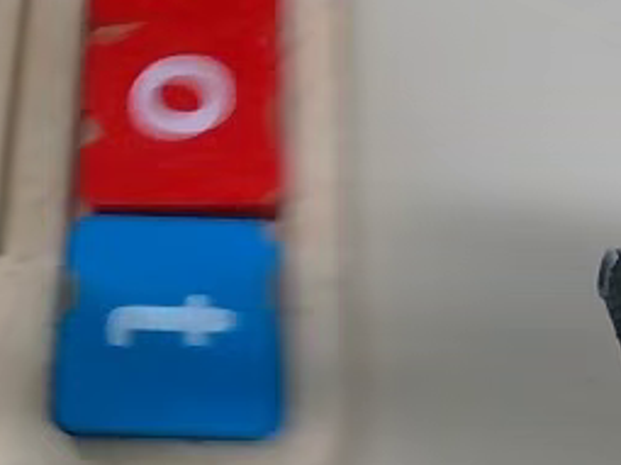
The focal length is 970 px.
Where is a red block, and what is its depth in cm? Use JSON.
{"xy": [178, 137], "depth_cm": 16.7}
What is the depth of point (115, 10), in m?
0.177
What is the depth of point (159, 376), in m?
0.150
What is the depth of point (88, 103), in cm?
17.0
